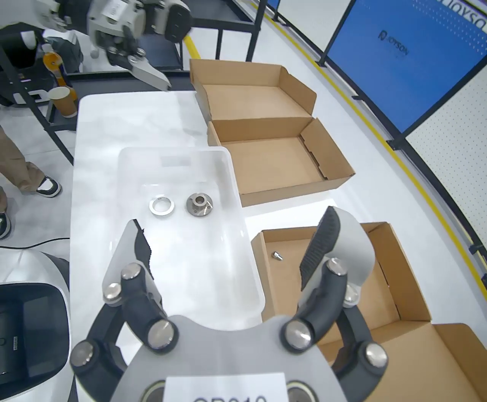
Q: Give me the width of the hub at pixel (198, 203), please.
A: 2.1 inches
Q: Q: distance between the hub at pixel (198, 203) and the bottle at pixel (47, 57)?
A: 30.7 inches
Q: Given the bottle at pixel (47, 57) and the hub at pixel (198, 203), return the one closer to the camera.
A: the hub
